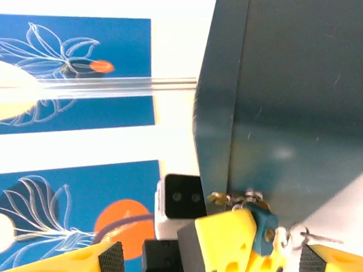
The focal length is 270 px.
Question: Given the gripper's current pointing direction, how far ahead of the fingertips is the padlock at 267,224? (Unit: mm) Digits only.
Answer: 46

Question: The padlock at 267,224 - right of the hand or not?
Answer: yes

